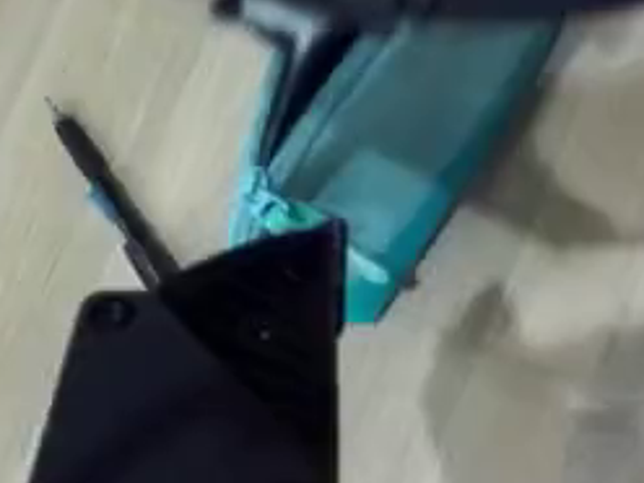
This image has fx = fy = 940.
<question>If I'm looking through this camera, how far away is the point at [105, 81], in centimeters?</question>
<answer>48.2 centimeters</answer>
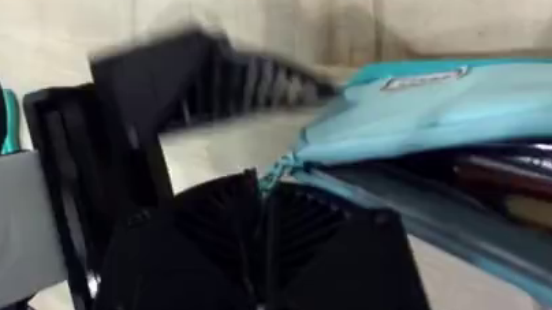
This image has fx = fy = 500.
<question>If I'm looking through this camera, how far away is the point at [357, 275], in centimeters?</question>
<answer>12.3 centimeters</answer>
